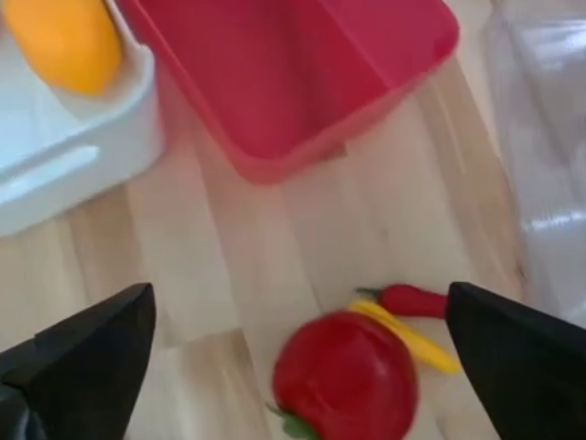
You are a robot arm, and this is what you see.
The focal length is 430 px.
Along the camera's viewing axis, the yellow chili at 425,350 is 229 millimeters out.
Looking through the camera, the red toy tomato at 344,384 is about 175 millimeters away.
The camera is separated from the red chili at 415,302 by 238 millimeters.
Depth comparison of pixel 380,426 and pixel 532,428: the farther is pixel 380,426.
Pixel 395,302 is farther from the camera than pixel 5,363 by 175 millimeters.
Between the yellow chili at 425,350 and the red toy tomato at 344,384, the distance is 73 millimeters.
